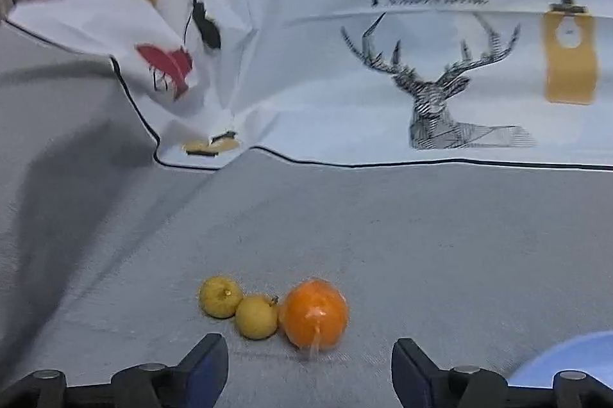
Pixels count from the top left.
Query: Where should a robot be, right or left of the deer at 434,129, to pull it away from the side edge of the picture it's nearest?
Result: left
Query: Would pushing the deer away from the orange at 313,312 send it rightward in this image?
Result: yes
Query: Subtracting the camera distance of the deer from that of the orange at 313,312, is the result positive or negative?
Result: negative
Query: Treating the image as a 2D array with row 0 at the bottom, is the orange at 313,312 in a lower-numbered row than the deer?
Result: yes
